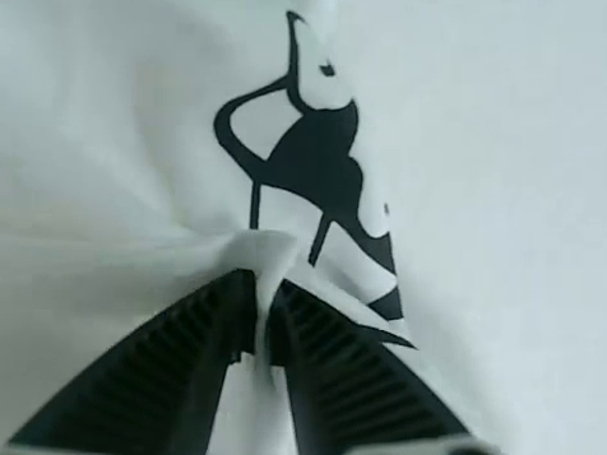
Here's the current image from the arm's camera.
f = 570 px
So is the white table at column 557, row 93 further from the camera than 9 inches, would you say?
No.

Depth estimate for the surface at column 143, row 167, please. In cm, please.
14.3 centimetres.

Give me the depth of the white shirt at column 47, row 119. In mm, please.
138 millimetres.

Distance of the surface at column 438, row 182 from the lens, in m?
0.157 metres.

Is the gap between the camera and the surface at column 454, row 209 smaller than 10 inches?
Yes.

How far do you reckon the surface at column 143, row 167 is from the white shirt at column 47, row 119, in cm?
2.5 centimetres.

